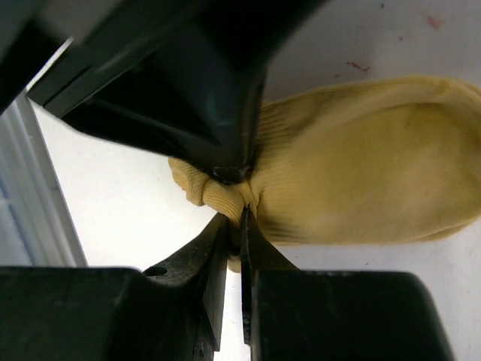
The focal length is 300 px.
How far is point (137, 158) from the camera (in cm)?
18.4
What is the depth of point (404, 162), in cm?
11.7
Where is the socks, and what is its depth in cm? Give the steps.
Pixel: (361, 177)
Edge pixels: (322, 88), (330, 243)
Size in the image = √((330 - 322)² + (243 - 88)²) = 155 px
Physical size ≈ 6.9 cm
Distance = focal length × physical size / size in the image = 300 × 6.9 / 155 = 13.4 cm
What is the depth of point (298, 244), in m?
0.148
